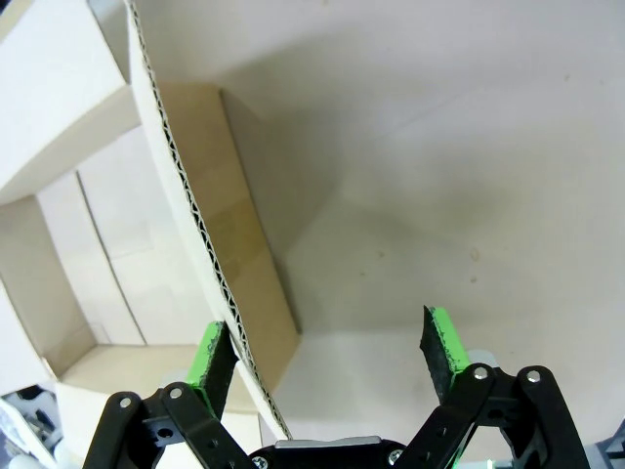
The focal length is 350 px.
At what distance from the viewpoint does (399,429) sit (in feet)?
1.193

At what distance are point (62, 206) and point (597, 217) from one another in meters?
0.591

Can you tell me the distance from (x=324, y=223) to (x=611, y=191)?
0.828ft

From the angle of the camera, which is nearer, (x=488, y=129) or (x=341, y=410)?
(x=488, y=129)

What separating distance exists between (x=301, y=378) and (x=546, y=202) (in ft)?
0.983

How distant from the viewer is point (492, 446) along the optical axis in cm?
33.5

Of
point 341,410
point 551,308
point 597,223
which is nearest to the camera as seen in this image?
point 597,223

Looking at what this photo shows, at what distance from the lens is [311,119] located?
27.3 centimetres

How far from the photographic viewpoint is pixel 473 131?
241 millimetres

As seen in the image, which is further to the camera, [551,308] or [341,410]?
[341,410]

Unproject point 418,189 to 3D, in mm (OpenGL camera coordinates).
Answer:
(82, 42, -269)

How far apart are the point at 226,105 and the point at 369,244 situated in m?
0.173

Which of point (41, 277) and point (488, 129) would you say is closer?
point (488, 129)

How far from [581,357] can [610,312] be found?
0.182ft

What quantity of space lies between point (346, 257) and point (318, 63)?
6.45 inches

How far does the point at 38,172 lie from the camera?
29.1 centimetres

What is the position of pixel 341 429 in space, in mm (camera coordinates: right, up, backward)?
(34, -225, -387)

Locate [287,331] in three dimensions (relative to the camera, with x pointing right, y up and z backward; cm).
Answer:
(-2.4, -8.5, -33.0)

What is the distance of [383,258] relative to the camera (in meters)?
0.297

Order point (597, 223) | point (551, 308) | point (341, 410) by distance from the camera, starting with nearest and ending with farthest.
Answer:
point (597, 223) < point (551, 308) < point (341, 410)

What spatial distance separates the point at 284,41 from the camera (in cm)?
25.5

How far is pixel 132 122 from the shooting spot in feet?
0.979

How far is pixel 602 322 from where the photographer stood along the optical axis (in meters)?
0.254
